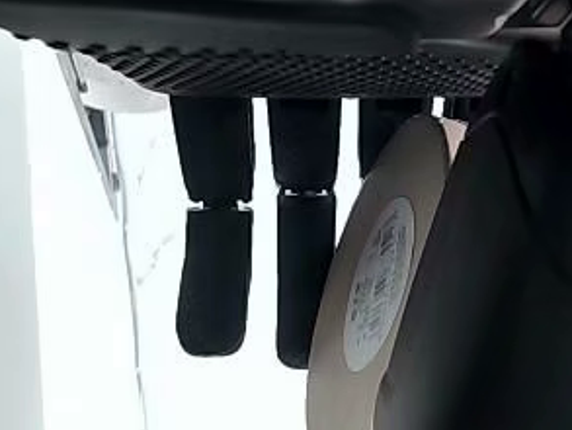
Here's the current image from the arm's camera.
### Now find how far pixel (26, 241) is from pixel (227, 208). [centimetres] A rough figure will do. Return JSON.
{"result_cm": 23}

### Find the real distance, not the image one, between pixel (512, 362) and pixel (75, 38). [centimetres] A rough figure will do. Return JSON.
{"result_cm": 6}

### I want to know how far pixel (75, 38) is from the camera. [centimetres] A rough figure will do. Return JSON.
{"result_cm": 7}

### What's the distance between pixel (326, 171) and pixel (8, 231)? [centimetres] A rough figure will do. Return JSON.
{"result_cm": 25}

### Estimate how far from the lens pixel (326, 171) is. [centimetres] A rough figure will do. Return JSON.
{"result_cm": 16}

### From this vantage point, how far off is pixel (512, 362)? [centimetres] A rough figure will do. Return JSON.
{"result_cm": 6}

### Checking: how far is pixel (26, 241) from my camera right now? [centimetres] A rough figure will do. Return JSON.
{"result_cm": 35}

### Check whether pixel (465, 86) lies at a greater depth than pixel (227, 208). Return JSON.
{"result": false}

